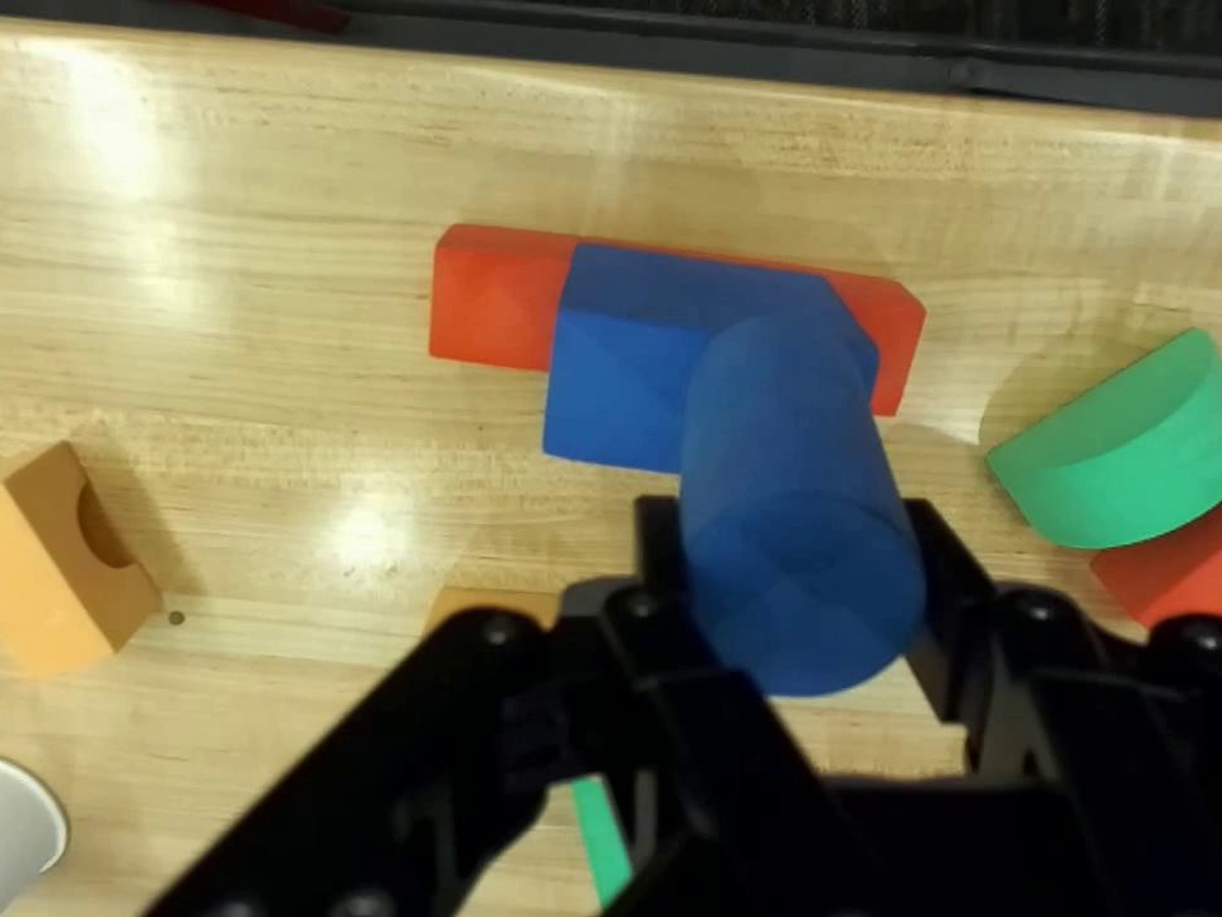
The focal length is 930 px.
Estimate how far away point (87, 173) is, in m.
0.312
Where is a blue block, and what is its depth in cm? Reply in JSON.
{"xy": [801, 545], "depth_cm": 14.1}
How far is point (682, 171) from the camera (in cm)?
30.2
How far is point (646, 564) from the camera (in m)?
0.138
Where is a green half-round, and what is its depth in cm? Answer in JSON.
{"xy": [1134, 456], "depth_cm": 29.1}
